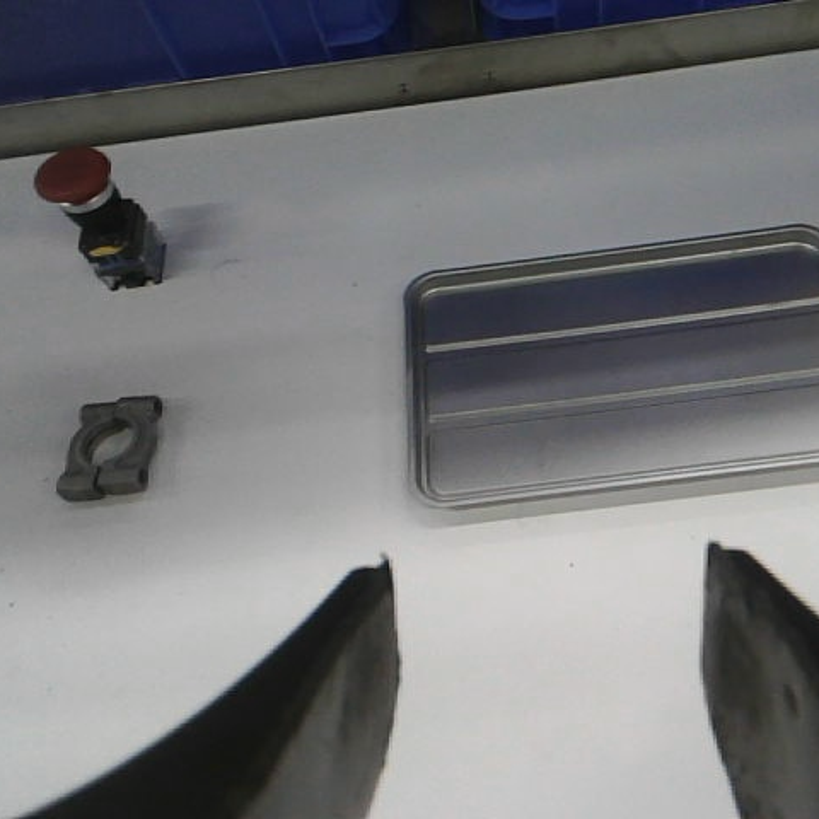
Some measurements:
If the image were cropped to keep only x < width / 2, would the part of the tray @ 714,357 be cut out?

yes

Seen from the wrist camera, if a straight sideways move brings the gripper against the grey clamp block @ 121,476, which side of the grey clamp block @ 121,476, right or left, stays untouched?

left

